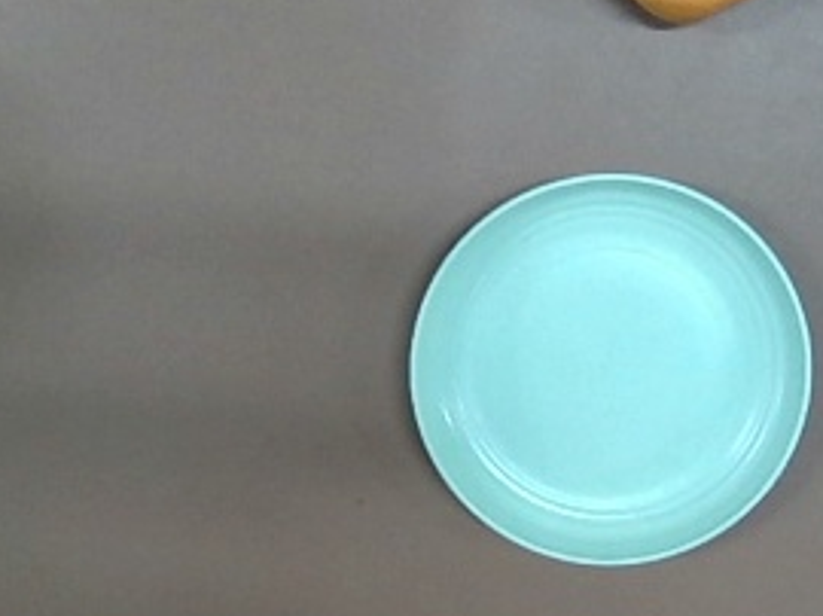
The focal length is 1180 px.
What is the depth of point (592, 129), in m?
0.577
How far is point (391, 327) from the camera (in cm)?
60.1
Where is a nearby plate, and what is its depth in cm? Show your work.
Position in the image: (614, 373)
Edge pixels: (409, 370), (812, 370)
Apparent size = 812 - 409 = 403 px
Real size ≈ 19.9 cm
Distance = focal length × real size / apparent size = 1180 × 19.9 / 403 = 58.3 cm
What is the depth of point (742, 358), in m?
0.587
